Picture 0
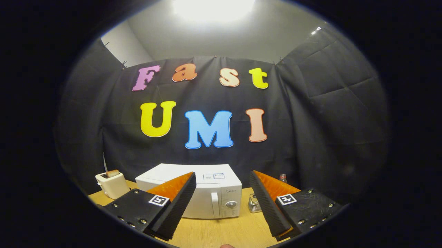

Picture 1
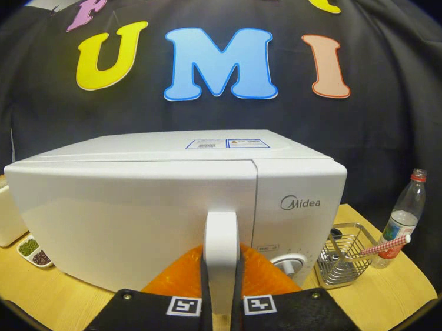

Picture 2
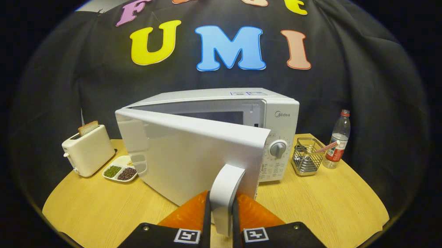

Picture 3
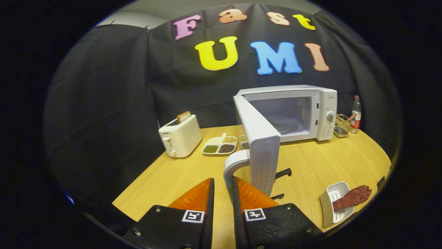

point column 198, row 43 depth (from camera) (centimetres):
72.3
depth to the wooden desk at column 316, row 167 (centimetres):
27.8
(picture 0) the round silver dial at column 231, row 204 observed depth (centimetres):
30.6
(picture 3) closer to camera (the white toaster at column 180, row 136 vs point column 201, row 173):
point column 201, row 173
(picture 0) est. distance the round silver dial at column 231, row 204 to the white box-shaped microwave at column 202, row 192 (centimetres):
11.3
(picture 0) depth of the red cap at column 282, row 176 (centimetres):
39.9
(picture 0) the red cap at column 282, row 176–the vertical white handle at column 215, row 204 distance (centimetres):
30.3
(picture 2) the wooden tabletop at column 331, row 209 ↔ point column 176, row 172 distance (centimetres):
34.3
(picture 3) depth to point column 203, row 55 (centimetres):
75.4
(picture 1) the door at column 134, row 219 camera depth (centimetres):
13.0
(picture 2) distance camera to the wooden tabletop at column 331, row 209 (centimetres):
19.1
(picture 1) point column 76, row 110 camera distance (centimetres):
52.4
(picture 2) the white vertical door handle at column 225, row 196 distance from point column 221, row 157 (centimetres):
4.1
